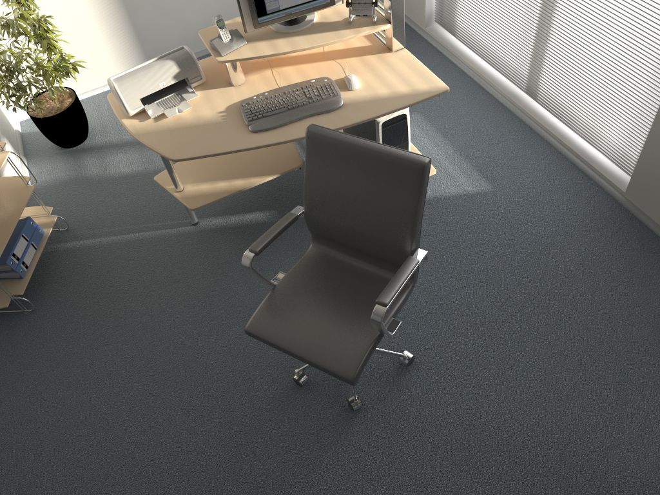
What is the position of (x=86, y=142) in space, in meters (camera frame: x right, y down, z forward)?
(-1.68, -0.73, 3.94)

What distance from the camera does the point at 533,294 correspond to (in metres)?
2.76

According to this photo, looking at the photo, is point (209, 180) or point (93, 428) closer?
point (93, 428)

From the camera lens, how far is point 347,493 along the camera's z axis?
7.50ft

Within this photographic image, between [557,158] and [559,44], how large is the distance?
0.63 metres

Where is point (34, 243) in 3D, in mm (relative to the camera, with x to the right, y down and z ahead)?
(-1619, -19, 3131)

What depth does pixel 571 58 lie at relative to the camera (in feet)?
10.1

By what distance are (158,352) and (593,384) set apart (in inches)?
79.0

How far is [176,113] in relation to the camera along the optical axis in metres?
2.77

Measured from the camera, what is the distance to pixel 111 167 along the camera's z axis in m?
3.74

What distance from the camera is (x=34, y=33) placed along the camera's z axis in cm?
348

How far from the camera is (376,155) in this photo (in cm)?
200

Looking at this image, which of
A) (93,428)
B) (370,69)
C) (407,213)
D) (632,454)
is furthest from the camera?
(370,69)

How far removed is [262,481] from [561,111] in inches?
102

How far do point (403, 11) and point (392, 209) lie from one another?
4.03 ft

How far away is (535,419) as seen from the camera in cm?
238

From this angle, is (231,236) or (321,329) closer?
(321,329)

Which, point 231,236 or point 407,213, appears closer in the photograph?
point 407,213

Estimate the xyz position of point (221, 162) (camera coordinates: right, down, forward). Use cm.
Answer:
(-61, -48, 321)

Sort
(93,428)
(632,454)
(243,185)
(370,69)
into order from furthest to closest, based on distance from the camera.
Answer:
(243,185) > (370,69) > (93,428) > (632,454)

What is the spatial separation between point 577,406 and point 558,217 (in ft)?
3.48

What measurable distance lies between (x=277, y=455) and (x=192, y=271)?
1.14 meters

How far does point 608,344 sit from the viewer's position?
2.55 metres
